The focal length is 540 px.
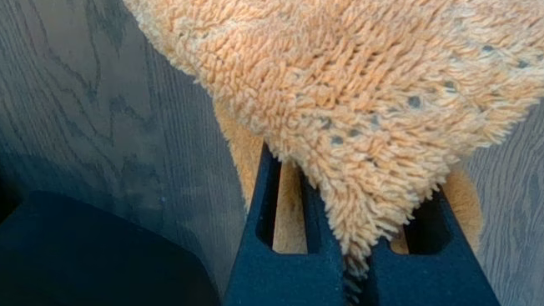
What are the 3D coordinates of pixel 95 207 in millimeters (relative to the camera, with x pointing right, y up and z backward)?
(-157, -47, -490)

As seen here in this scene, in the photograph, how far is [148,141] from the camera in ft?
1.472

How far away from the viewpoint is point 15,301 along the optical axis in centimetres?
36.1

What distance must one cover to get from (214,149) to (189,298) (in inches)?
5.19

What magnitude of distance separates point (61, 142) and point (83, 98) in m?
0.053

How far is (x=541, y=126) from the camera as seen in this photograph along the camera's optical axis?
34.9 centimetres

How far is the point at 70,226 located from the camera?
45.6cm

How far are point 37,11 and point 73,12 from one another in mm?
28

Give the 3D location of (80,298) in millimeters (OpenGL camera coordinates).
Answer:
(-137, -103, -399)

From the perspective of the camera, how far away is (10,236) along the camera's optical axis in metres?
0.425

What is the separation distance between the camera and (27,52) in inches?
16.55

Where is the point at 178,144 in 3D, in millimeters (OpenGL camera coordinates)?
(-76, 8, -444)

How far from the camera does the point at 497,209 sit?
39.0 centimetres

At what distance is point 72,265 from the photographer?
42.3 cm

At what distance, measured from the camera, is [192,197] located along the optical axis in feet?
1.555
